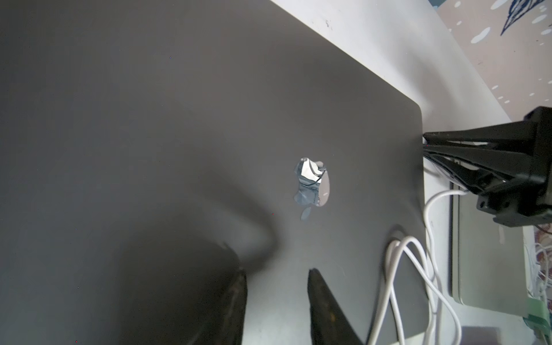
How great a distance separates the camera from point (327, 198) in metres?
0.13

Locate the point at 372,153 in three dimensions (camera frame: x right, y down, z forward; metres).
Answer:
(0.083, -0.012, 0.164)

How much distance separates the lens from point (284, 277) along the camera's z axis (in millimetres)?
111

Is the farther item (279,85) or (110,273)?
(279,85)

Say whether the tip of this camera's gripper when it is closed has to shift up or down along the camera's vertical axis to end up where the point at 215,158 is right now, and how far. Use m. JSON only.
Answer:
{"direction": "up", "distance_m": 0.056}

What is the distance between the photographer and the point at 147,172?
0.08m

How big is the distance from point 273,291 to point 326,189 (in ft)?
0.22

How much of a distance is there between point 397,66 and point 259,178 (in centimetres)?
21.8

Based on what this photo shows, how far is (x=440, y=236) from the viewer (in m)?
0.23

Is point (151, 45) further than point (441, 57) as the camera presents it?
No

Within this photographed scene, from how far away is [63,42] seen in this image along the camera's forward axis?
0.07m

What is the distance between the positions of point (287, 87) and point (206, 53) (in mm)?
52

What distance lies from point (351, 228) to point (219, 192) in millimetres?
100

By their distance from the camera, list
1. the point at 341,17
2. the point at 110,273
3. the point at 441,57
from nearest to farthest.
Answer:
1. the point at 110,273
2. the point at 341,17
3. the point at 441,57

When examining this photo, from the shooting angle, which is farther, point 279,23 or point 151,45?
point 279,23

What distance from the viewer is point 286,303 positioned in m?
0.11

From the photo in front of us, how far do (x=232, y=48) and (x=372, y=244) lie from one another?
0.535 feet

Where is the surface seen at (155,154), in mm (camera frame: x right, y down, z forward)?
(-53, -6, 86)

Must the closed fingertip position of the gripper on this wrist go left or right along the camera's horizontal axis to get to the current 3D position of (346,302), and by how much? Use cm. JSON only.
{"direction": "right", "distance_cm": 5.0}

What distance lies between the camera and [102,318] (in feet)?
0.24

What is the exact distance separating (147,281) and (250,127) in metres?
0.08

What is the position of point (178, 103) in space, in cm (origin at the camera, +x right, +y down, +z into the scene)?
(-4.6, -3.0, 9.3)

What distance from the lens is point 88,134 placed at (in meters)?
0.08

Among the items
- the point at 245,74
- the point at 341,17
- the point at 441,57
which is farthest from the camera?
the point at 441,57

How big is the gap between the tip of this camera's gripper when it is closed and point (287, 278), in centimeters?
2.1

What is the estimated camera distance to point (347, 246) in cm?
13.8

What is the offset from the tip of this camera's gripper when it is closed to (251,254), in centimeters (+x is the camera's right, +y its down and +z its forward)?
(-1.2, -0.8, 0.8)
